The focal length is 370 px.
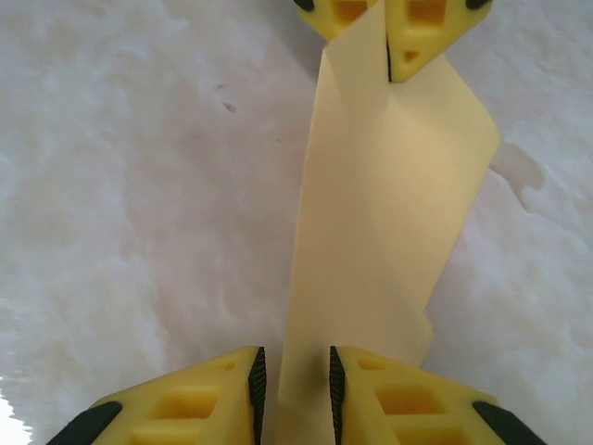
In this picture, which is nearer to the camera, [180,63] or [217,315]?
[217,315]

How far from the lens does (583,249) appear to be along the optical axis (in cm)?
15.9

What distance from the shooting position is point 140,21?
0.145 m

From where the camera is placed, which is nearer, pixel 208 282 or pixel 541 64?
pixel 208 282

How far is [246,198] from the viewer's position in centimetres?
12.9

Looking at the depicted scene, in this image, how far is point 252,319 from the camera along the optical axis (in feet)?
0.376

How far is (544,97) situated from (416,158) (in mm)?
110

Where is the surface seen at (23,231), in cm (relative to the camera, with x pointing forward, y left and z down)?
(10.7, 8.1, 0.1)

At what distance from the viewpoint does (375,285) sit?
0.123 meters

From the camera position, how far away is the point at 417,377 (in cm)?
7.2

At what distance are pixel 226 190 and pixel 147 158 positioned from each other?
0.029 meters

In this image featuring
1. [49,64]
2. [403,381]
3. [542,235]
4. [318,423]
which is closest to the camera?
[403,381]

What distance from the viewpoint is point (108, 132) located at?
0.125 meters

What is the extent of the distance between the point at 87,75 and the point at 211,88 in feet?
0.145

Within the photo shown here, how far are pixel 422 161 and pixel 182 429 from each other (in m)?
0.120

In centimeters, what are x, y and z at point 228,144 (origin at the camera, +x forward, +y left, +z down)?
(13.5, 2.5, -3.0)

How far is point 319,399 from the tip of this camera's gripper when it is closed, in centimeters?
2.1

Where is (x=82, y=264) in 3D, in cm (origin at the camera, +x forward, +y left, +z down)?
(10.8, 6.4, 1.1)

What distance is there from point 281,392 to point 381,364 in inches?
1.50

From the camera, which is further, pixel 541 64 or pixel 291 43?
pixel 541 64

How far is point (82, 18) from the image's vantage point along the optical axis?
139mm

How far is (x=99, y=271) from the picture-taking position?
0.109 meters

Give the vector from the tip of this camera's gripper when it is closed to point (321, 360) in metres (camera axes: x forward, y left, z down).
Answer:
(0.014, -0.007, 0.004)

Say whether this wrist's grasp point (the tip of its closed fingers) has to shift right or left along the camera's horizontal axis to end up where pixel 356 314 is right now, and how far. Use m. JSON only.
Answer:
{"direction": "right", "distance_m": 0.018}

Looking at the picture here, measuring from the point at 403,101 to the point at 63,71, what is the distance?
4.84 inches

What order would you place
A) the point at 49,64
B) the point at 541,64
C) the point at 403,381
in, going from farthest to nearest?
the point at 541,64 → the point at 49,64 → the point at 403,381

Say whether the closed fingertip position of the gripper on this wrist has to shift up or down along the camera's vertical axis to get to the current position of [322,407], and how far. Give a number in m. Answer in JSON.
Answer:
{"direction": "down", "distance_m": 0.018}
